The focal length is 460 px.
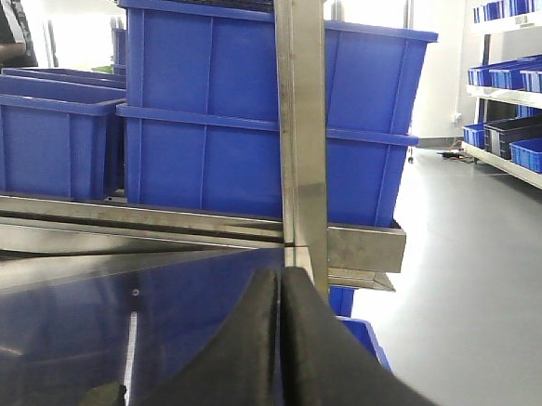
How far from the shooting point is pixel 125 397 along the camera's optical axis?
0.38m

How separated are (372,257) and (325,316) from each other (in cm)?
65.9

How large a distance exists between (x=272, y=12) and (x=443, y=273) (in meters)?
2.10

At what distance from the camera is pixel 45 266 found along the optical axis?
2.157ft

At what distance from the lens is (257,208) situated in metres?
0.73

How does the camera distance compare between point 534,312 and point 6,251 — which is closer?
point 6,251

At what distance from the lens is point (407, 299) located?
7.191 ft

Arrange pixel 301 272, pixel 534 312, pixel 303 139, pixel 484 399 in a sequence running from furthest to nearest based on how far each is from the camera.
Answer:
pixel 534 312
pixel 484 399
pixel 303 139
pixel 301 272

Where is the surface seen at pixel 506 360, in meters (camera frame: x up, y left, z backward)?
(-0.598, -0.891, -1.758)

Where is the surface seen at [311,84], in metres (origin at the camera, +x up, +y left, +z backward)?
(0.165, -0.057, -0.629)

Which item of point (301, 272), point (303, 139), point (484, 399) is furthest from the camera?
point (484, 399)

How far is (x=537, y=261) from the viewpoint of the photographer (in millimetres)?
2522

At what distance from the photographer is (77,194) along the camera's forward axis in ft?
2.37

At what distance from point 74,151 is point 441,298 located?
192.5 centimetres

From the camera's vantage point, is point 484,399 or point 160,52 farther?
point 484,399

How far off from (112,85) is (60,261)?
0.51m

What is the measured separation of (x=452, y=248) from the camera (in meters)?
2.71

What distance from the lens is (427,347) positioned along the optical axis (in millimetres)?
1844

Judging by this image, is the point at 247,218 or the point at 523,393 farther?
the point at 523,393

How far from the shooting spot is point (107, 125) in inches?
28.28

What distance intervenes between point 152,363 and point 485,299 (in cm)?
209.9

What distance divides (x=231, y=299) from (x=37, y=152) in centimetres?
41.0

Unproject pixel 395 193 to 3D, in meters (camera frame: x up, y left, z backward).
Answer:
(0.015, -0.210, -0.770)
